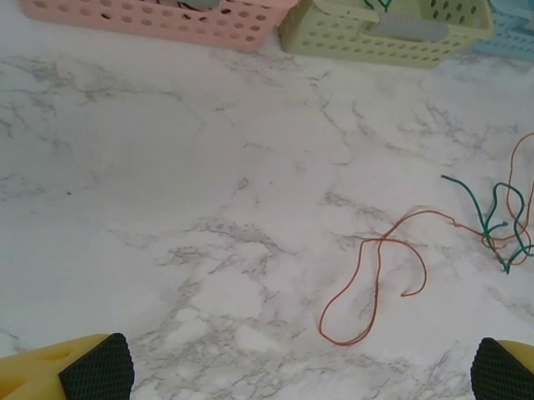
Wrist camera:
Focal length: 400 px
Prompt: When the pink basket seen at (240, 24) is moved to the green basket seen at (428, 24), does it go right or left in the photo?
(A) left (B) right
Response: B

Prompt: So the gripper's too close to the green basket seen at (428, 24) — which way should it move in the image, up or down?
(A) down (B) up
Response: A

